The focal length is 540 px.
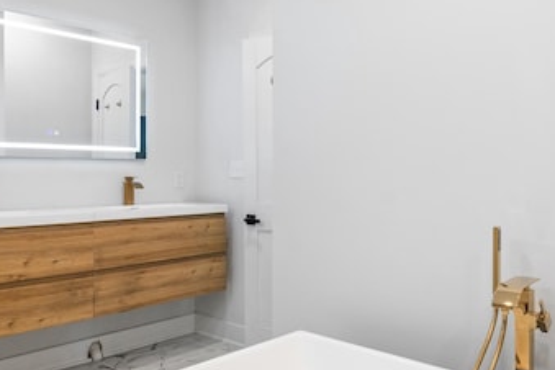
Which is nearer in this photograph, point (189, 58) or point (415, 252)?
point (415, 252)

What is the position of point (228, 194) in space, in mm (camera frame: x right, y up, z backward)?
(-326, -63, -3815)

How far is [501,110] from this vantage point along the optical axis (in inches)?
65.7

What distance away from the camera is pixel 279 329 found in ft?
8.23

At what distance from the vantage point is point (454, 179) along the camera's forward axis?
1799mm

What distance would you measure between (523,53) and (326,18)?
867 millimetres

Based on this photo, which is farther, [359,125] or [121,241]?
[121,241]

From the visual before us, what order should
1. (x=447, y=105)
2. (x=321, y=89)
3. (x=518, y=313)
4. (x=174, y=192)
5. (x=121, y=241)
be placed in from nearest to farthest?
(x=518, y=313) → (x=447, y=105) → (x=321, y=89) → (x=121, y=241) → (x=174, y=192)

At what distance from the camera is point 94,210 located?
318 cm

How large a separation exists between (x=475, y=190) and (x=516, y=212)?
6.1 inches

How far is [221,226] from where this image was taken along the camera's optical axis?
373 cm

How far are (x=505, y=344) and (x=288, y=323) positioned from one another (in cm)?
105

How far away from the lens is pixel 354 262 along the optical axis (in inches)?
84.5

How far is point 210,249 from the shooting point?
3670 mm

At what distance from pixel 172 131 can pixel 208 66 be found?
0.54 meters

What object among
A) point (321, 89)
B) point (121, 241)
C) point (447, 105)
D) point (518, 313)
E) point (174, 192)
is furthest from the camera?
point (174, 192)

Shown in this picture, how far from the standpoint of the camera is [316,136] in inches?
89.7

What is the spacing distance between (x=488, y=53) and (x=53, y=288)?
244 centimetres

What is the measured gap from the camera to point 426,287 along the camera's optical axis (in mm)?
1882

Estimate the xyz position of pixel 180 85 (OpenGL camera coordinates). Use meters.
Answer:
(-0.68, 0.71, -4.00)

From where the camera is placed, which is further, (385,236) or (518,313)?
(385,236)

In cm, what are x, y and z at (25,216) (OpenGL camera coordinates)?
(-125, -16, -287)

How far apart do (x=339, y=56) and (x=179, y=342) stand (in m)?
2.55
